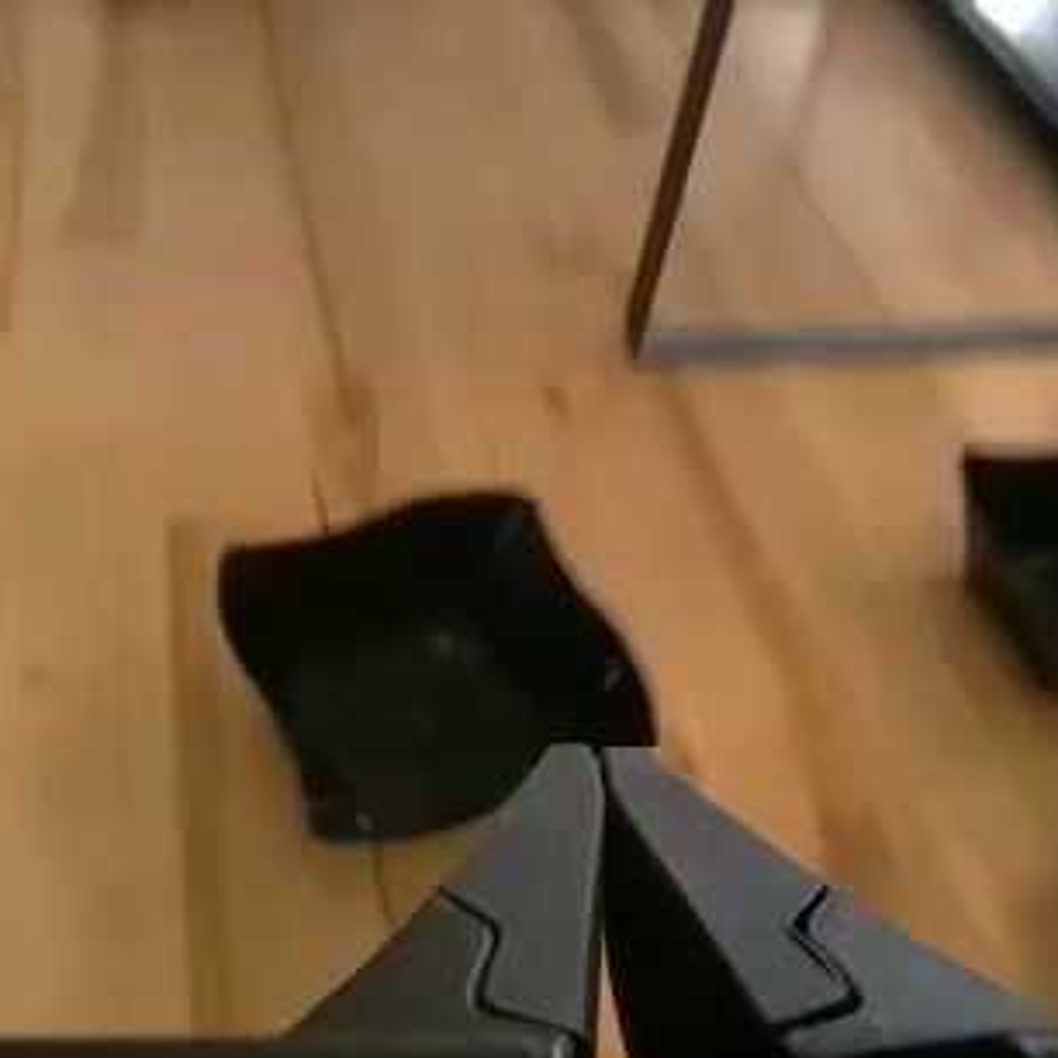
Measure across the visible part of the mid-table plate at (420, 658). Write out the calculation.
True size ≈ 8.5 cm
Edges: (273, 719), (574, 588)
Apparent size = sqrt((574 - 273)^2 + (719 - 588)^2) = 328 px
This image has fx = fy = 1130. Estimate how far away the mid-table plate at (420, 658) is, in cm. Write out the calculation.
Depth = focal length * true size / apparent size = 1130 * 8.5 / 328 = 29.3 cm
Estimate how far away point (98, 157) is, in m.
0.421
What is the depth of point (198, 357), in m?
0.363
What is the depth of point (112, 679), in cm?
28.6
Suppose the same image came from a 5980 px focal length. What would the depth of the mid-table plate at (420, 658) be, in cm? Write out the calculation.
Depth = focal length * true size / apparent size = 5980 * 8.5 / 328 = 155.0 cm
